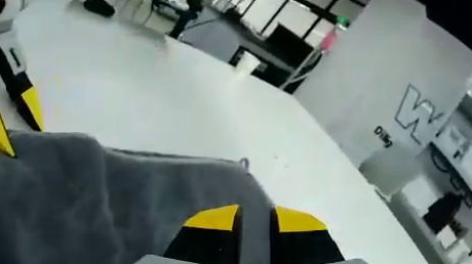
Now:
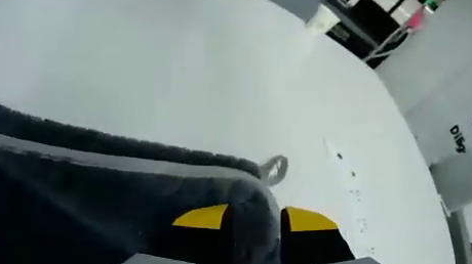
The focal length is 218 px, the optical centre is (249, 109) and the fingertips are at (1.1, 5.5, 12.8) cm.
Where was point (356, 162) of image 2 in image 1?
[298, 170]
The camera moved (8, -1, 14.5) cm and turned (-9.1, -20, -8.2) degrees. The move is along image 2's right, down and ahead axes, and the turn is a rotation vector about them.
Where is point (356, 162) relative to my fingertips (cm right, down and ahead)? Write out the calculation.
Match in image 1: (298, 170)
Lens distortion: too large to triangulate
Estimated depth ≈ 29.5 cm
Right of the camera ≈ 16.3 cm
Down from the camera ≈ 8.0 cm
From the fingertips = (right, down, depth) - fingertips = (16.3, 8.0, 29.5) - (1.1, 5.5, 12.8) = (15.2, 2.5, 16.7) cm
Between the fingers? no
